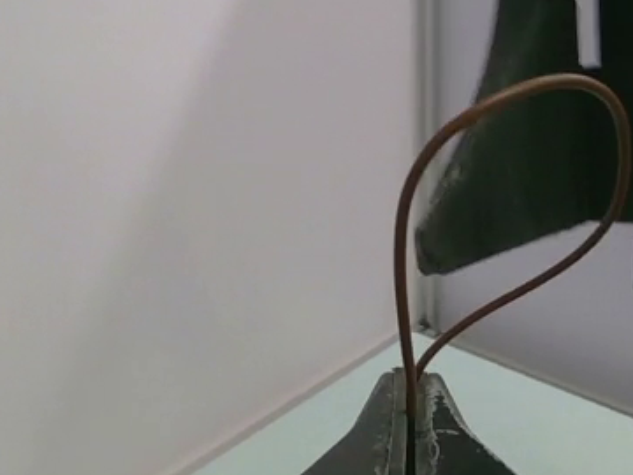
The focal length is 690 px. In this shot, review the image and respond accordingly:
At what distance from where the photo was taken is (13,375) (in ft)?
2.312

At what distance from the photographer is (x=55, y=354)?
73.0 centimetres

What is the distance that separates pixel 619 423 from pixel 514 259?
11.34 inches

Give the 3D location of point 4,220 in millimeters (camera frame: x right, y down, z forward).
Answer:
(-278, -13, 670)

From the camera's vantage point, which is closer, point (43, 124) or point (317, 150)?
point (43, 124)

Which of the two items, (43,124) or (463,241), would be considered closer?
(463,241)

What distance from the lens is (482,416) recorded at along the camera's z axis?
904 millimetres

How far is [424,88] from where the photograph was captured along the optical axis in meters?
1.028

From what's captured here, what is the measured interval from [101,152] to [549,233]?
59.5cm

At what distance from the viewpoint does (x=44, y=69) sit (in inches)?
26.32

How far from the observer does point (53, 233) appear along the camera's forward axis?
704mm

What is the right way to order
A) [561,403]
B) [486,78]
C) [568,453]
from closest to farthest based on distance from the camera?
[486,78], [568,453], [561,403]

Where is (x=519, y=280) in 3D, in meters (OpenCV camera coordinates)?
(0.311, 0.065, 1.022)

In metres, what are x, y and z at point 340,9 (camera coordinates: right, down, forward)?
(0.033, -0.283, 0.896)

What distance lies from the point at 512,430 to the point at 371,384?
0.740ft

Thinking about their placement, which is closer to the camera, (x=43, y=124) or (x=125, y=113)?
(x=43, y=124)

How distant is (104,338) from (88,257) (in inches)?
3.64

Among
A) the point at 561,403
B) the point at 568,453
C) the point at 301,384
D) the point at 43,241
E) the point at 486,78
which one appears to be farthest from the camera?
the point at 301,384

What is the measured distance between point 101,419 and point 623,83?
70.9 centimetres

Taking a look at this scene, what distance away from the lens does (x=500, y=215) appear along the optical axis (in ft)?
0.605

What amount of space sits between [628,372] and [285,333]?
0.492m

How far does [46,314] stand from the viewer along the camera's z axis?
71.5 centimetres

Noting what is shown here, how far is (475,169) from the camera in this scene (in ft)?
0.583
